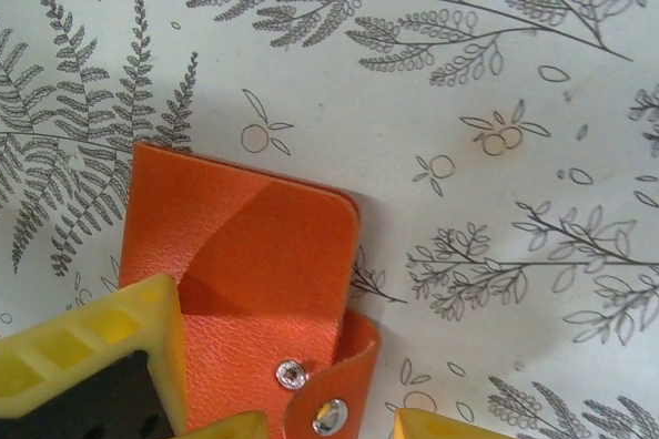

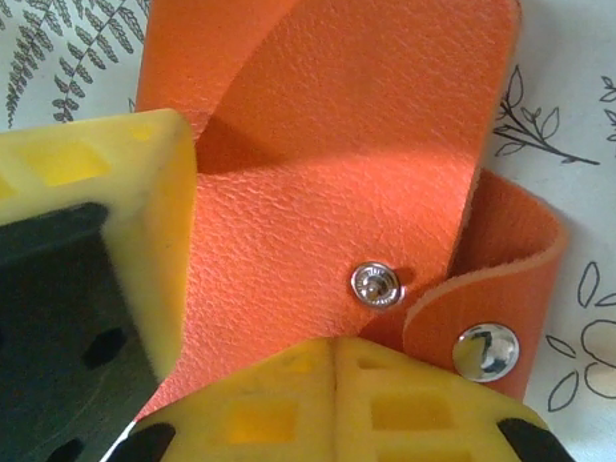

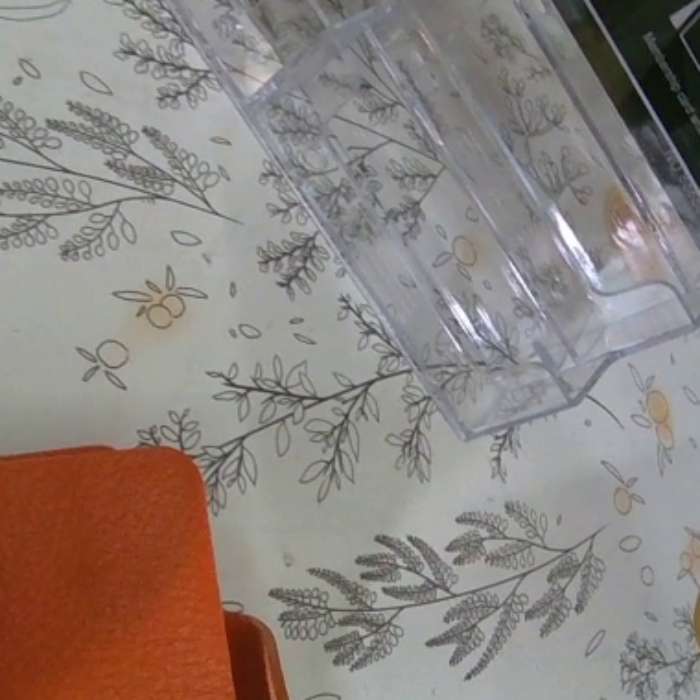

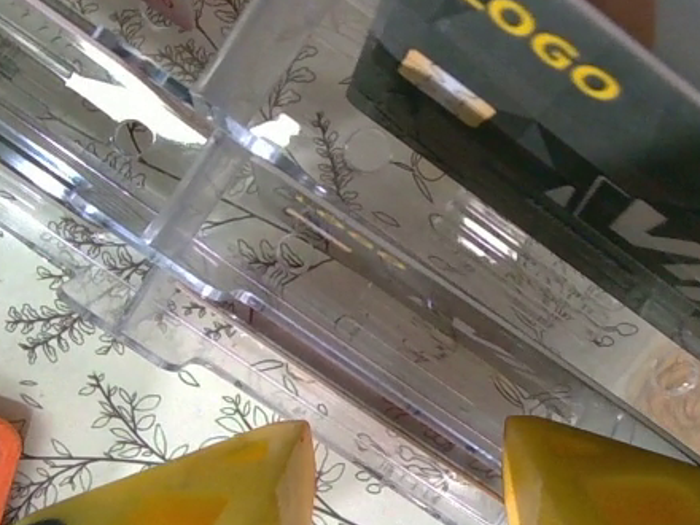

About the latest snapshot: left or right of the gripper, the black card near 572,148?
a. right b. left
a
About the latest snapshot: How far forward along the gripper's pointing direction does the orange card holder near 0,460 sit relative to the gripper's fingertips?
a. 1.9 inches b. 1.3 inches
b
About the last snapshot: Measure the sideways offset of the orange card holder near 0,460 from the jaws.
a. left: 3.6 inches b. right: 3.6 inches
a
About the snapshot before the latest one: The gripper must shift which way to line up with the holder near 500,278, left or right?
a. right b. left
a
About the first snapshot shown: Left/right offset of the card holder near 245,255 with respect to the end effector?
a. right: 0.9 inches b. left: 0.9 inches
b
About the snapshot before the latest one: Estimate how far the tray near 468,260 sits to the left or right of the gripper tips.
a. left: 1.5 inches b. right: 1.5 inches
b
